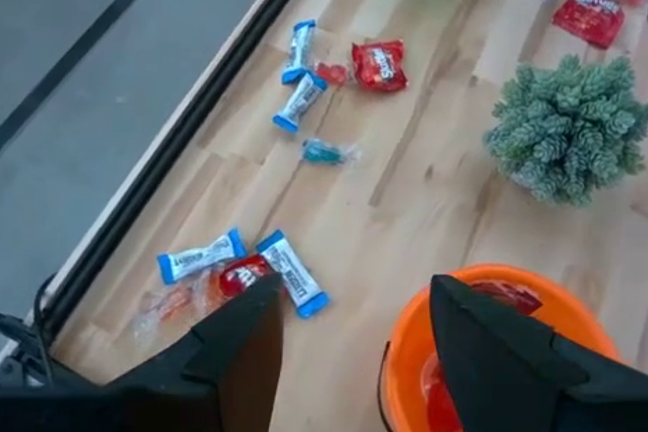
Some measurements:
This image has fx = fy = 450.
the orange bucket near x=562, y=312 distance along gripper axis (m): 0.20
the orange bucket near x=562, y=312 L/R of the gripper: right
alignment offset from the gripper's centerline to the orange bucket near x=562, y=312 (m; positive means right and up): [0.18, -0.13]
